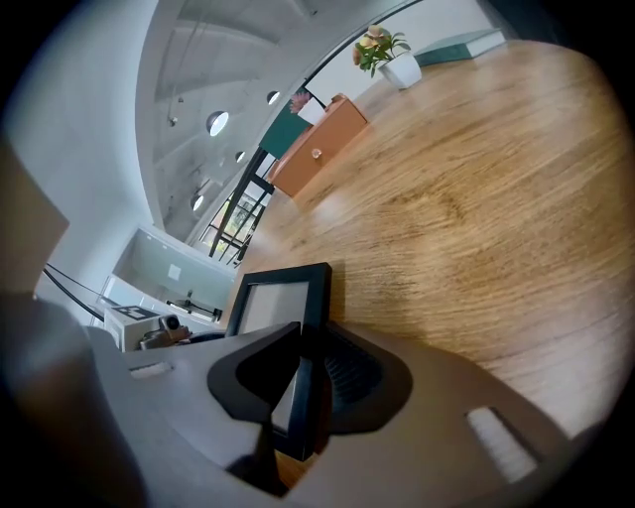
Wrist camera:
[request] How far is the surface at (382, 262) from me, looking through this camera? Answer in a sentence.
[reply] Measured from the camera, the surface at (382, 262) is 10.0 cm away.
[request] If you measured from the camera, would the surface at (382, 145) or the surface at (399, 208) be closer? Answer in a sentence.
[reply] Of the surface at (382, 145) and the surface at (399, 208), the lower depth value goes to the surface at (399, 208).
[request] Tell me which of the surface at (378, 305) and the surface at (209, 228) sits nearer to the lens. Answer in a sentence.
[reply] When the surface at (378, 305) and the surface at (209, 228) are compared by distance to the camera, the closer is the surface at (378, 305).
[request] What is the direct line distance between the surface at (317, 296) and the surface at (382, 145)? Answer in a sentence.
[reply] The surface at (317, 296) and the surface at (382, 145) are 20.3 cm apart.
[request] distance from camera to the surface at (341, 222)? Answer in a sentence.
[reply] The distance between the lens and the surface at (341, 222) is 15.7 cm.
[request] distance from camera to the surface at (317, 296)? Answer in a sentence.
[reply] The surface at (317, 296) appears at a camera distance of 12.1 cm.
